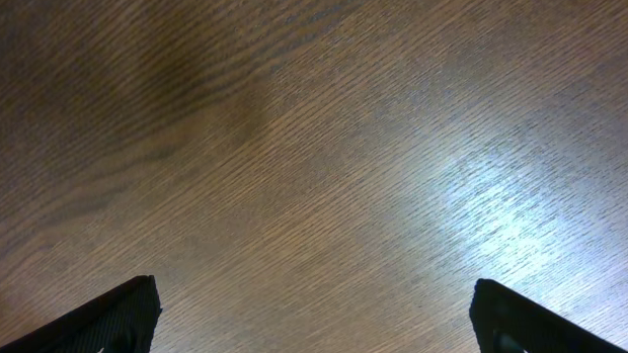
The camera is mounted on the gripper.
Checking: how far is the spot at pixel (533, 115) from my camera right now? Reply in plain English. -> Roughly 18.2 centimetres from the viewpoint.
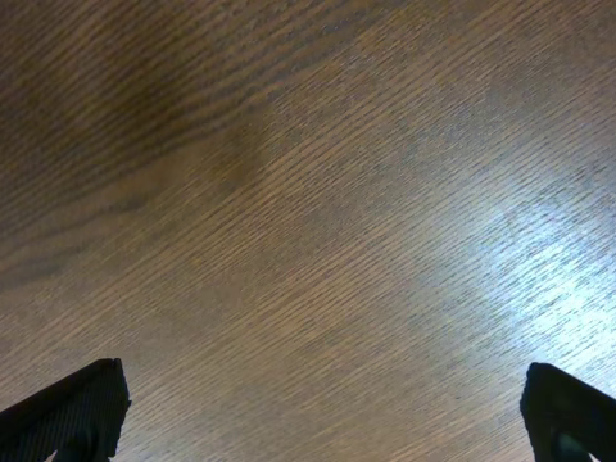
Checking: how far is the spot at pixel (39, 25) from my camera right now? Reply in plain English. -> Roughly 16.5 centimetres from the viewpoint.
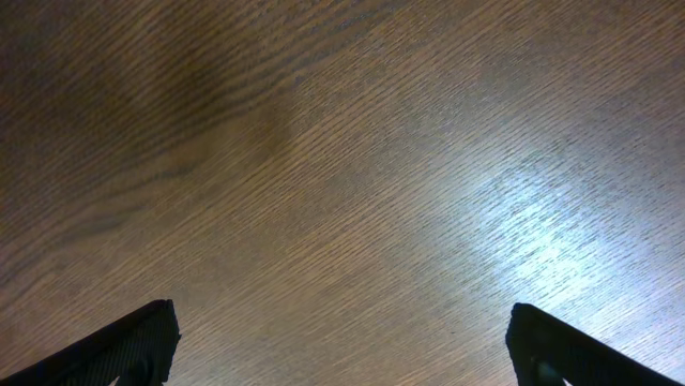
Checking: how far is the spot at pixel (206, 245) from my camera right now? Reply in plain English. -> Roughly 19.3 centimetres from the viewpoint.
